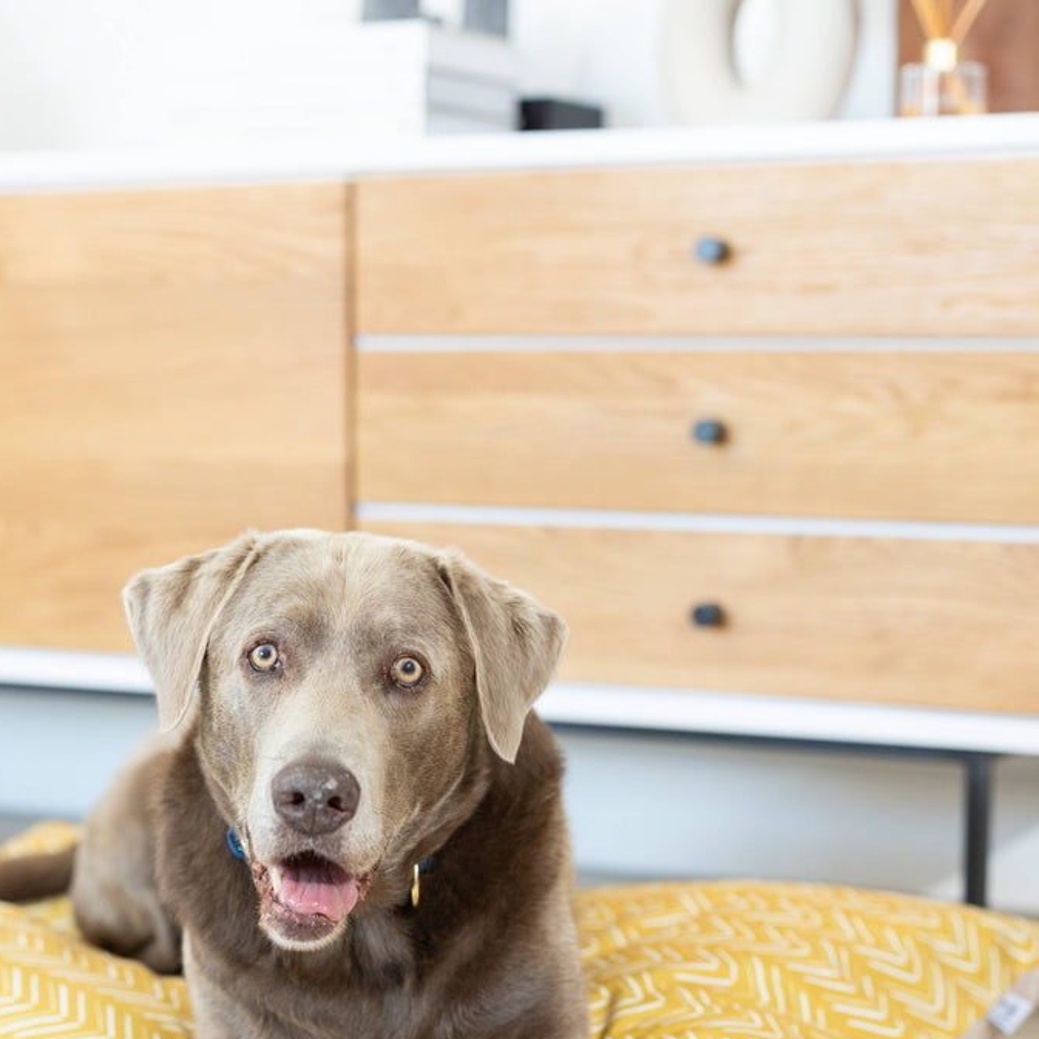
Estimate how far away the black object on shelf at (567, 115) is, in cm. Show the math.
Edge pixels: (518, 113), (605, 113)
Real size: about 14.5 cm
Size in pixels = 605 - 518 = 87 px
Focal length: about 1930 px
Distance = focal length * real size / size in pixels = 1930 * 14.5 / 87 = 321.7 cm
